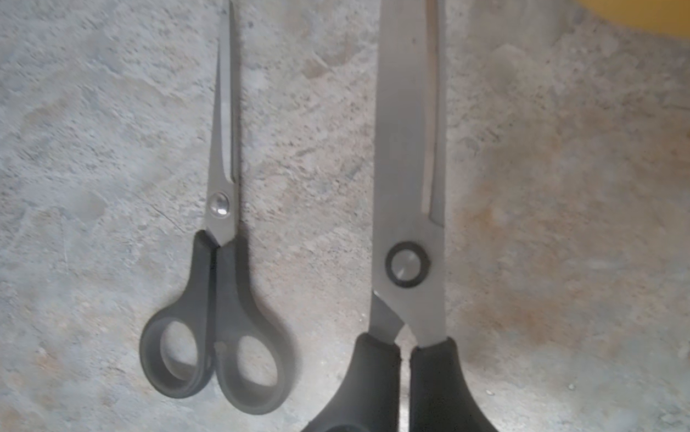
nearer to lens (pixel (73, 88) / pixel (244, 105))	pixel (244, 105)
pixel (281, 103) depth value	15 cm
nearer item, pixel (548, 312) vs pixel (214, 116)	pixel (548, 312)
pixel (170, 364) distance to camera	16 cm
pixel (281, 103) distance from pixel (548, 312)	12 cm
